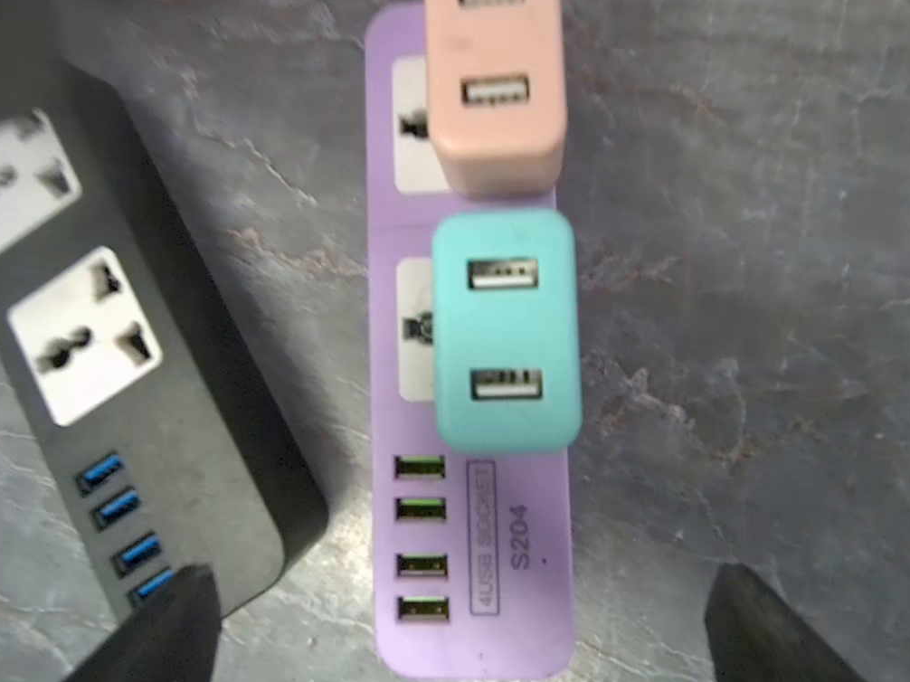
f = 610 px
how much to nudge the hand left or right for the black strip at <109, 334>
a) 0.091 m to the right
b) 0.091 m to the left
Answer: b)
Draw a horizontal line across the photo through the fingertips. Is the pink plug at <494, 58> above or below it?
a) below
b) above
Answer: b)
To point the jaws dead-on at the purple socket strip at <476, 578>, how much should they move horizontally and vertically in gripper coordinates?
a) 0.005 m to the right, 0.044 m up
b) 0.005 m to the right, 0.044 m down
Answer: b)
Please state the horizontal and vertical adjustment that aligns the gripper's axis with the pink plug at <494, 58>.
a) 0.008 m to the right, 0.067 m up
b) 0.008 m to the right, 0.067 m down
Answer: a)
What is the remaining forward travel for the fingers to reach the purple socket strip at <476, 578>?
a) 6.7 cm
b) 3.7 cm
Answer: b)
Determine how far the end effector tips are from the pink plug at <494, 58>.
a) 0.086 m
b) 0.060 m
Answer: a)
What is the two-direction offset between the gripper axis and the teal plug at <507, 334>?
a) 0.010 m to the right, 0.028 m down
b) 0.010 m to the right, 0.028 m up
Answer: b)
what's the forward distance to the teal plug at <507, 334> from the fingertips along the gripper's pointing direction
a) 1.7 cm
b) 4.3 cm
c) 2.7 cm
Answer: c)
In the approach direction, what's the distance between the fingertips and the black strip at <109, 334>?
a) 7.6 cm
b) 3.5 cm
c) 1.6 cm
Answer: a)
